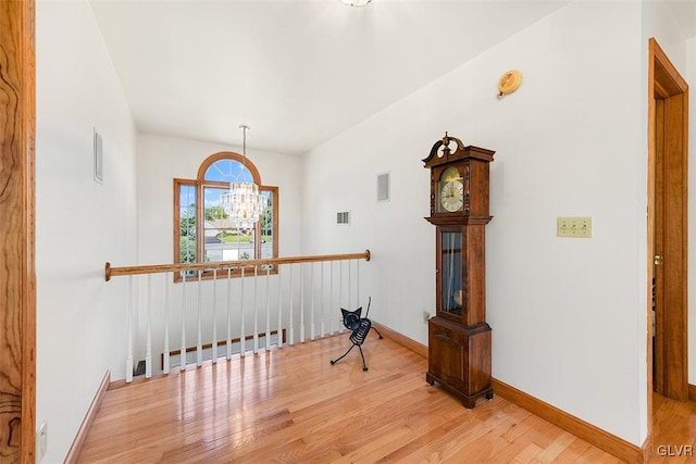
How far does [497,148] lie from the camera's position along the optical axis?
212cm

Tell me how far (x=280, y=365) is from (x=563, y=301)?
2184 mm

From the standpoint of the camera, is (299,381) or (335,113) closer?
(299,381)

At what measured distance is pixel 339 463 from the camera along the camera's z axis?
1537 millimetres

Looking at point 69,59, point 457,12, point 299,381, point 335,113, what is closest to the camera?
point 69,59

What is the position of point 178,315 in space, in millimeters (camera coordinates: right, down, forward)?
(-2535, 1255, 4473)

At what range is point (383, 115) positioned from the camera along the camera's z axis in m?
3.27

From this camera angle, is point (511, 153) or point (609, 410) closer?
point (609, 410)

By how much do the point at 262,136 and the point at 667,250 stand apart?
434cm

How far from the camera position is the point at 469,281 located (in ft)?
6.59

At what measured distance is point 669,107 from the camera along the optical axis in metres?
1.99

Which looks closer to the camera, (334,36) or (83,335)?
(83,335)

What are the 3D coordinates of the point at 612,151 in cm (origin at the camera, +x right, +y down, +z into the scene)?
(141, -43, 159)

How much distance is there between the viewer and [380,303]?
3.30 meters

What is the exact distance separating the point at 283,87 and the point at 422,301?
2.38 m

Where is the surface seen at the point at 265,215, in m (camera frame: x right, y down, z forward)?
(-1.44, -0.29, 5.21)

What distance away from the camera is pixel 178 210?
4516 millimetres

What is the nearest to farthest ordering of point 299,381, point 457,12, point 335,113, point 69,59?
point 69,59 < point 457,12 < point 299,381 < point 335,113

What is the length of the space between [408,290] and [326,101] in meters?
2.09

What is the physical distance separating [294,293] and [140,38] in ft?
13.8

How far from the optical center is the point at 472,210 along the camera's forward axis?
1.97m

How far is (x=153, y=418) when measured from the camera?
1875mm

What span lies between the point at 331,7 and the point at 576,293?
2217 mm
